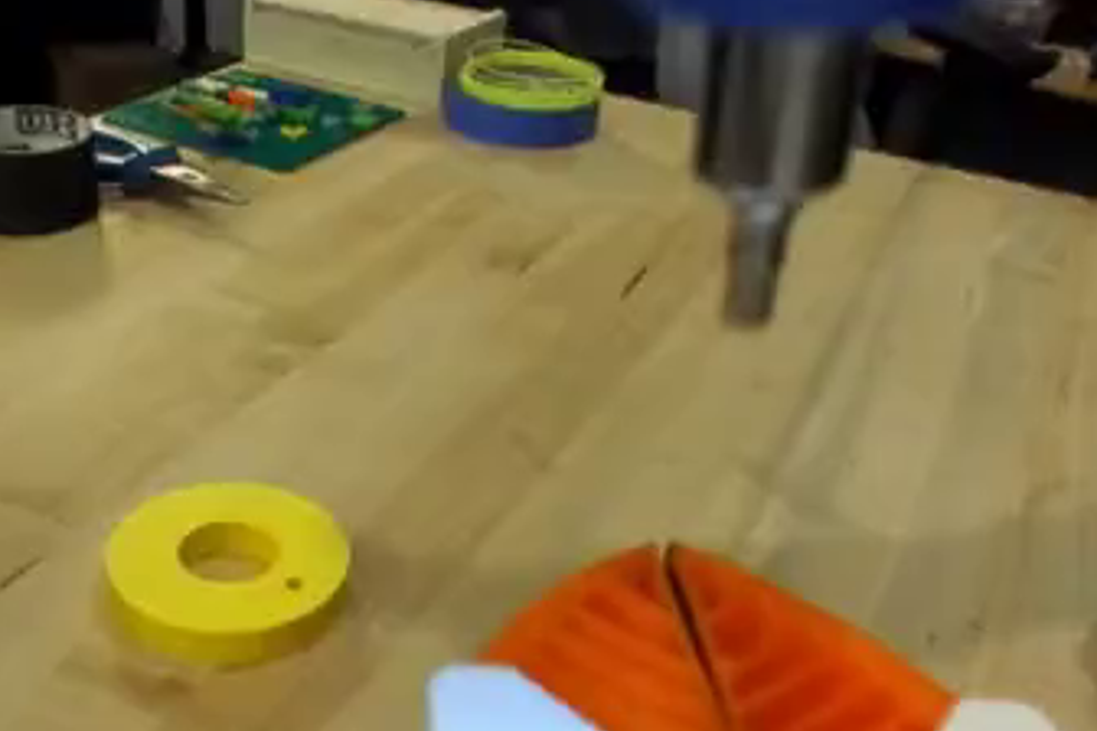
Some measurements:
Prompt: how wide would u say the yellow disc at [230, 553] is
No need to be exact. Reply in plain English.
Response: It measures about 0.08 metres.

Prompt: From this vantage point, how far off is the yellow disc at [230, 553]? No need to be exact. Reply in plain English.
Response: Around 0.45 metres.

